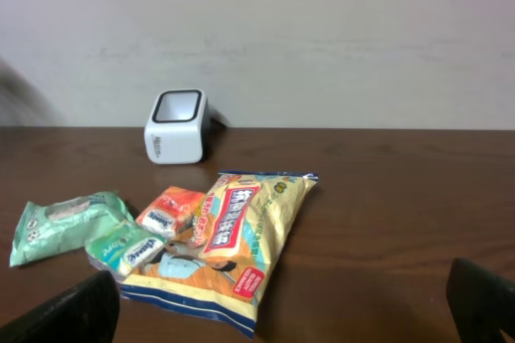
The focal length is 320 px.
I want to know how far the snack bag at pixel x=56, y=228 is from the camera. (in cm) Leave out the unit. 33.0
Lateral offset, tool tip to the snack bag at pixel x=56, y=228 (cm)? 22.8 left
